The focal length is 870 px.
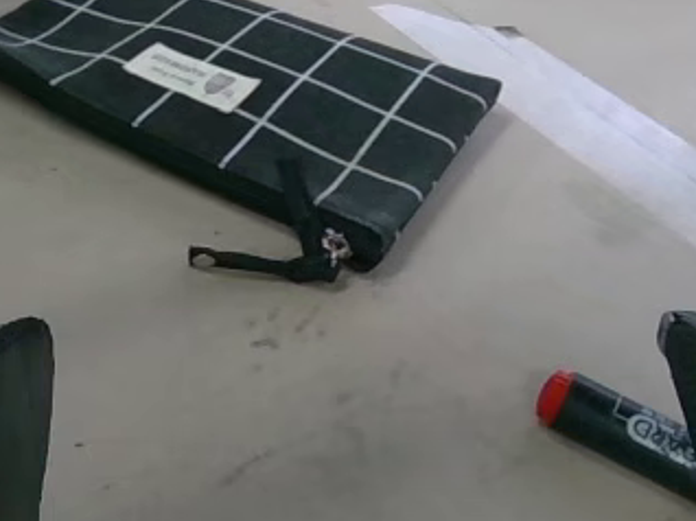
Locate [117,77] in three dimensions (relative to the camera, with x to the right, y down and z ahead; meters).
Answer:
(-0.091, -0.072, 0.333)

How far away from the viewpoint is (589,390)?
253mm

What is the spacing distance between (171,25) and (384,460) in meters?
0.219

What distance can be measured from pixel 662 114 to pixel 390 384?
0.706 ft

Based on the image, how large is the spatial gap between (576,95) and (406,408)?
0.681 ft

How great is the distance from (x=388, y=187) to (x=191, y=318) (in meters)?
0.087

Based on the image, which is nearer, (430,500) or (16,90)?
(430,500)

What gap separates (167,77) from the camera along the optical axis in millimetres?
338

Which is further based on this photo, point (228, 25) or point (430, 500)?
point (228, 25)

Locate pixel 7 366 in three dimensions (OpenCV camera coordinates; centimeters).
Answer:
(-3.4, 1.1, 8.3)

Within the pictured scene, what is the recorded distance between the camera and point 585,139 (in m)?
0.378

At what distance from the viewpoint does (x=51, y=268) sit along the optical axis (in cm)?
27.5

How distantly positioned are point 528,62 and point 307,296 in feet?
0.653

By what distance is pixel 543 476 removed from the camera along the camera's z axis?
24.9 cm

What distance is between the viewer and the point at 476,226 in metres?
0.323

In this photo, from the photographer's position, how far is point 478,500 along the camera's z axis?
239mm

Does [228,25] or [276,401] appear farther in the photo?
[228,25]

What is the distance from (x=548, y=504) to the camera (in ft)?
0.795

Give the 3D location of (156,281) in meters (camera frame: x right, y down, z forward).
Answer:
(-0.063, 0.007, 0.279)

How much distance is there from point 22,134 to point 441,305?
17.1cm

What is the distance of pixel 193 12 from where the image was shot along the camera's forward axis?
380 mm
